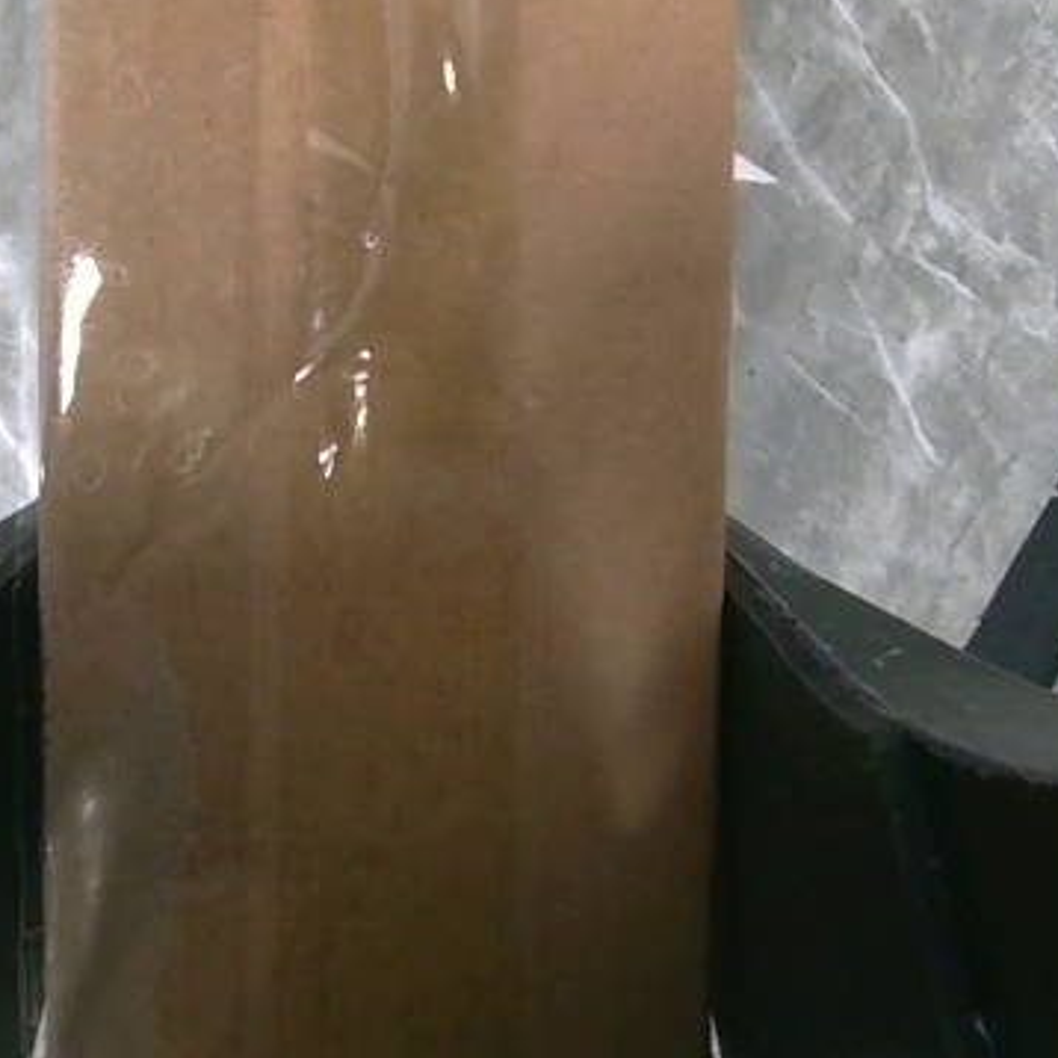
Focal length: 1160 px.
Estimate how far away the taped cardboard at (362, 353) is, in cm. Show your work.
True size ~ 5.9 cm
Endpoints: (49, 352), (723, 356)
Size in the image = sqrt((723 - 49)**2 + (356 - 352)**2) = 674 px
Depth = focal length * true size / size in the image = 1160 * 5.9 / 674 = 10.2 cm
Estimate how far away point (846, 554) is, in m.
0.29
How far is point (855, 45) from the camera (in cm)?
28.9
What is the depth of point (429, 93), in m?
0.10
